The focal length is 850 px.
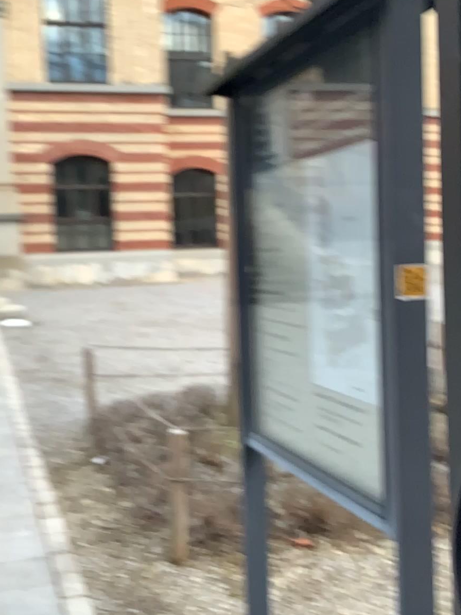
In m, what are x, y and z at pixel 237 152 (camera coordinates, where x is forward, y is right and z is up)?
(2.66, 0.02, 0.49)

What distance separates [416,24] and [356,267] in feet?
1.84

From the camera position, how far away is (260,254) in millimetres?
2573

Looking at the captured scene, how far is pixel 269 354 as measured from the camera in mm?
2574

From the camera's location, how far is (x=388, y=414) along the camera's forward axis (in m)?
1.87

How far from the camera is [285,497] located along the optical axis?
14.8ft

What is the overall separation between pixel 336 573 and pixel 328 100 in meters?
2.27

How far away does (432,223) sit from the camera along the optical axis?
152cm

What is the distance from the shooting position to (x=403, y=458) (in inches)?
70.9

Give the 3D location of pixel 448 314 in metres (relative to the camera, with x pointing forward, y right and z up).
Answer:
(0.52, 0.13, 0.00)

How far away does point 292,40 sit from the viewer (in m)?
2.22

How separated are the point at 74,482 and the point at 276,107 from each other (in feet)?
10.2

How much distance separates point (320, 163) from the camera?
7.12 ft

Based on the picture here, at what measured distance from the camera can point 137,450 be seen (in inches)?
193

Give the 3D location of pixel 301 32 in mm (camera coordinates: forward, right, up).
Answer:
(2178, 179, 700)
